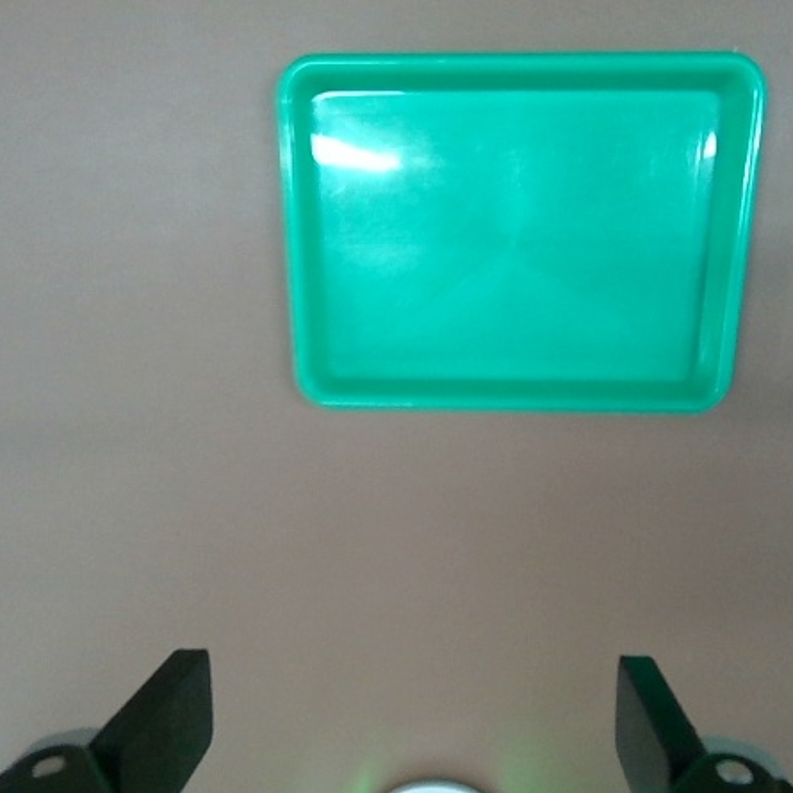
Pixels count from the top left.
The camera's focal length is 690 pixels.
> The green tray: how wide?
0.337 meters
